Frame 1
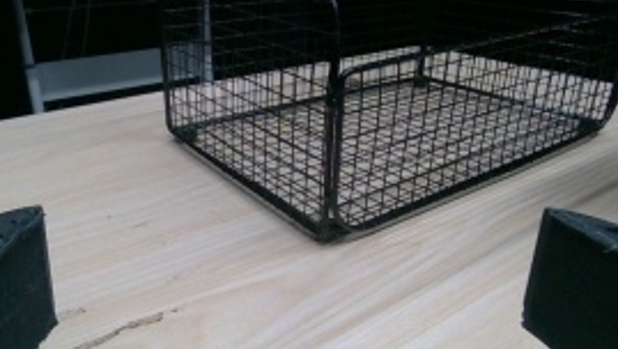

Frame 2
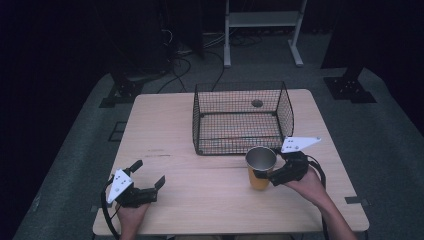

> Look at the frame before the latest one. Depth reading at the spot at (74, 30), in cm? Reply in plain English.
210.1 cm or so.
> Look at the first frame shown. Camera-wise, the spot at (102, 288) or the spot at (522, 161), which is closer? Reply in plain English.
The closer one is the spot at (102, 288).
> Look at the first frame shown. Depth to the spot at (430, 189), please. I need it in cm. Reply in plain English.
Approximately 34.9 cm.
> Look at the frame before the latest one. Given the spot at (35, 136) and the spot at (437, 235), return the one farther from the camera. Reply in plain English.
The spot at (35, 136), it's more distant.
